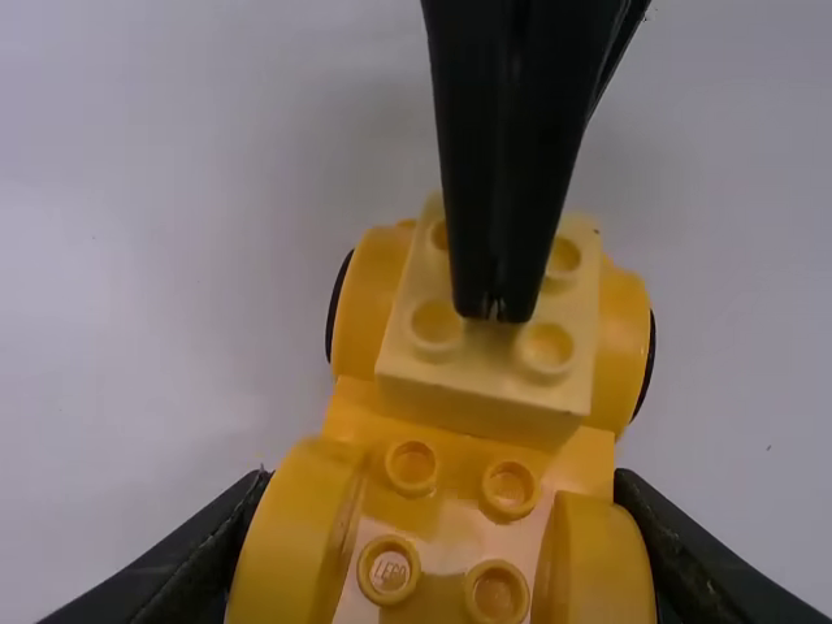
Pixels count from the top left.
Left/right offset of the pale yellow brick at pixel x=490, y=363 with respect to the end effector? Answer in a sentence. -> Compared with the fingertips, the pale yellow brick at pixel x=490, y=363 sits off to the side by 0.8 cm right.
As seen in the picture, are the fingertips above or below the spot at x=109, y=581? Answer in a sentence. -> In the picture, the fingertips are above the spot at x=109, y=581.
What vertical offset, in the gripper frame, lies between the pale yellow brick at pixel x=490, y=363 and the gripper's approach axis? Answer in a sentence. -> According to the wrist camera, the pale yellow brick at pixel x=490, y=363 sits relative to the claw's center line at 3.6 cm up.
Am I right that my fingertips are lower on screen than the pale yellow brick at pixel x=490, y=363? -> Yes.
